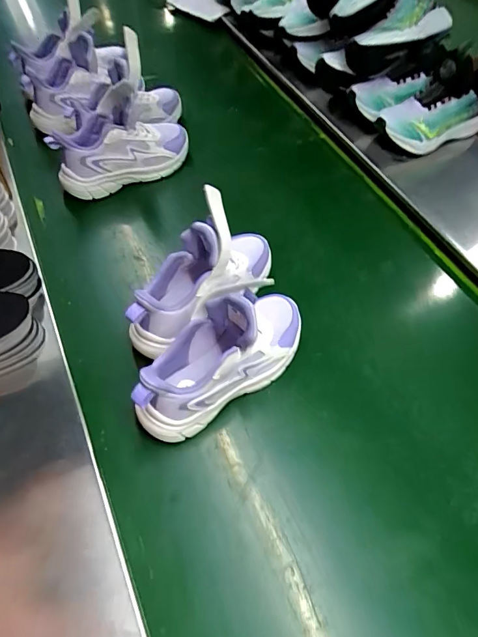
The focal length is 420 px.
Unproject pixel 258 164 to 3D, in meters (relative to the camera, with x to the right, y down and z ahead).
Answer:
(0.037, -0.295, 0.800)

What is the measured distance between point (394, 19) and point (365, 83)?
0.354 ft

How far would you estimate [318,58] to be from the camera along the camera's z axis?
0.792 m

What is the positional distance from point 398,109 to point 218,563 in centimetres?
73.4

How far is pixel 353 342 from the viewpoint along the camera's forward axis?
521 millimetres

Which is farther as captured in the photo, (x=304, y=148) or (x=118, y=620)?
(x=304, y=148)

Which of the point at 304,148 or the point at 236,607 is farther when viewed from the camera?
the point at 304,148

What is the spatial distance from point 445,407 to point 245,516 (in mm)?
251

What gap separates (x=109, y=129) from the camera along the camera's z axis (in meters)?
0.639

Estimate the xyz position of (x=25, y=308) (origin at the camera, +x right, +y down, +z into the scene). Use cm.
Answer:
(-24.6, -1.2, 48.2)

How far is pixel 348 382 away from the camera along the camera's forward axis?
0.493 meters

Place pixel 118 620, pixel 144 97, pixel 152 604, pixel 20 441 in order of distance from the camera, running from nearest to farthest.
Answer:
1. pixel 118 620
2. pixel 152 604
3. pixel 20 441
4. pixel 144 97

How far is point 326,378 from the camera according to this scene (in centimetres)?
50.2

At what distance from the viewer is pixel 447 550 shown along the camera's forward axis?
417 mm

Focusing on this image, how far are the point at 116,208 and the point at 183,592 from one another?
54.9 centimetres

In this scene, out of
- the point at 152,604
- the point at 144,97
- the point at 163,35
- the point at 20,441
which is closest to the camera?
the point at 152,604

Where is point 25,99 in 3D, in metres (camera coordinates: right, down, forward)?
(-0.400, -0.411, 0.784)

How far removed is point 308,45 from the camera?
0.797 m

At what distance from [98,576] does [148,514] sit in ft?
0.259

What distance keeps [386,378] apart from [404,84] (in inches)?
22.24

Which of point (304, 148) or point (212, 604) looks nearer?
point (212, 604)

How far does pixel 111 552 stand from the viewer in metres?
0.379

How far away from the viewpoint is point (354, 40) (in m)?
0.675
